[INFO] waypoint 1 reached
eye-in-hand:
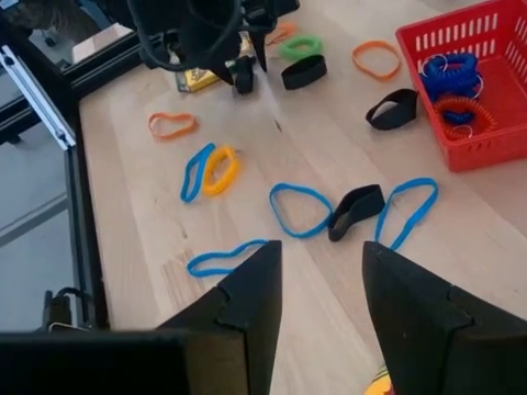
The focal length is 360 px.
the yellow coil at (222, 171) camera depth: 15.0 inches
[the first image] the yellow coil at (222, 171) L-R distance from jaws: 3.5 inches to the left
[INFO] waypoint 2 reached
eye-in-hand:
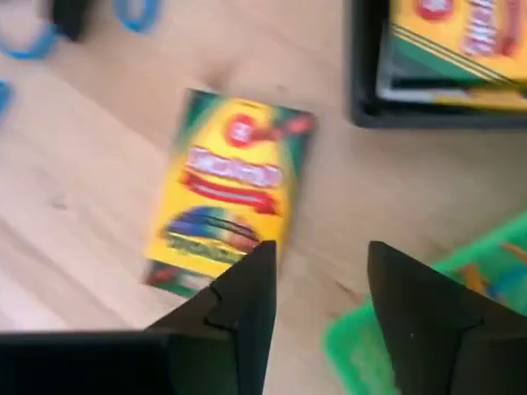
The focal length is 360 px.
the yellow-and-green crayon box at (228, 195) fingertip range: 3.7 inches
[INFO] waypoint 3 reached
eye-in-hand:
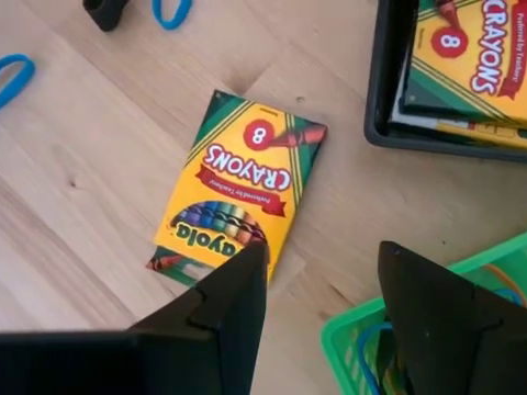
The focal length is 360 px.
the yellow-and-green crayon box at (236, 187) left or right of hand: left
